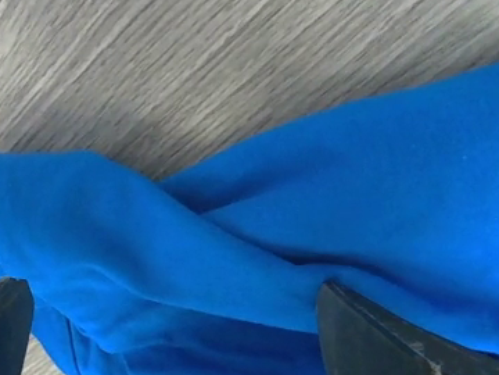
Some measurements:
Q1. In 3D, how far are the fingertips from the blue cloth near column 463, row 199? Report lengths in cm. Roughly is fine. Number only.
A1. 8

